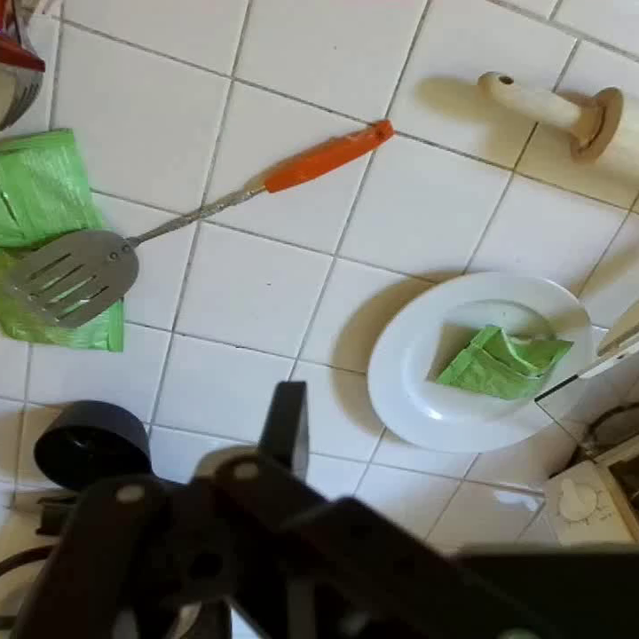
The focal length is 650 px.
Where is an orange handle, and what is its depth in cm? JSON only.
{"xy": [347, 147], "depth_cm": 47.4}
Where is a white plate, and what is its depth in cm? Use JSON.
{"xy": [453, 420], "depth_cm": 63.4}
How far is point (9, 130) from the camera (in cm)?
45.7
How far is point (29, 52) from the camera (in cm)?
38.9
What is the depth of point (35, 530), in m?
0.675
